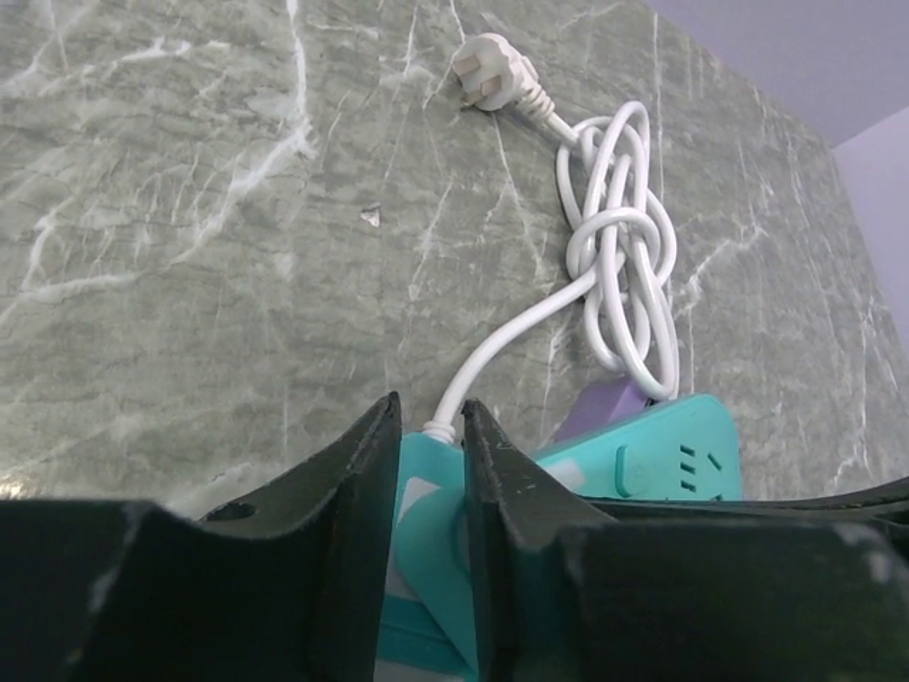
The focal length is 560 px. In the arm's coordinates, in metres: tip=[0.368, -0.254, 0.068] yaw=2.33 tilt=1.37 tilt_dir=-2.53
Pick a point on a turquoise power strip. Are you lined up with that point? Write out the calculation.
Turquoise power strip: at (676, 451)
Where the gripper would land if lowered straight down: (342, 451)
Offset right in the image: about 0.091 m
Offset up in the image: about 0.000 m
Image right, in the arm's axes = (cos(yaw), sin(yaw)) = (cos(2.33), sin(2.33)) = (-0.688, 0.725)
Image up, in the arm's axes = (-sin(yaw), cos(yaw)) = (-0.725, -0.688)
Move = offset right * image right + offset up * image up = 0.091 * (-0.688, 0.725) + 0.000 * (-0.725, -0.688) = (-0.063, 0.066) m
Goal = tip + move = (0.368, -0.254) + (-0.063, 0.066) = (0.305, -0.188) m
Distance to move = sqrt((-0.063)^2 + 0.066^2) = 0.091 m
Lined up (within 0.02 m)? 0.091 >= 0.02, so no
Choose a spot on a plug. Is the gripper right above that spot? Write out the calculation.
Plug: at (497, 77)
Where the gripper would land if lowered straight down: (342, 451)
Offset right in the image: about 0.052 m
Offset up in the image: about 0.192 m
Image right, in the arm's axes = (cos(yaw), sin(yaw)) = (cos(2.33), sin(2.33)) = (-0.688, 0.725)
Image up, in the arm's axes = (-sin(yaw), cos(yaw)) = (-0.725, -0.688)
Move = offset right * image right + offset up * image up = 0.052 * (-0.688, 0.725) + 0.192 * (-0.725, -0.688) = (-0.175, -0.094) m
Goal = tip + move = (0.368, -0.254) + (-0.175, -0.094) = (0.193, -0.348) m
Distance to move = sqrt((-0.175)^2 + (-0.094)^2) = 0.199 m
Lined up (within 0.02 m)? 0.199 >= 0.02, so no
